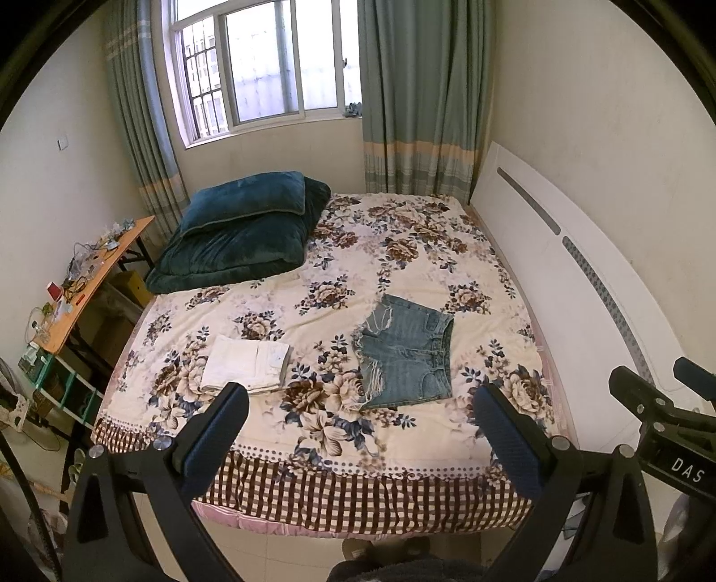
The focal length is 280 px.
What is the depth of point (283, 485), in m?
0.595
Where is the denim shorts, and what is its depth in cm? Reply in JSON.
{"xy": [401, 346], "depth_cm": 90.0}
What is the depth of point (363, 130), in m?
1.481
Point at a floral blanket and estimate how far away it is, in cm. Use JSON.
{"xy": [312, 461], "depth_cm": 64.7}
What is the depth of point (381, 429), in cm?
71.0
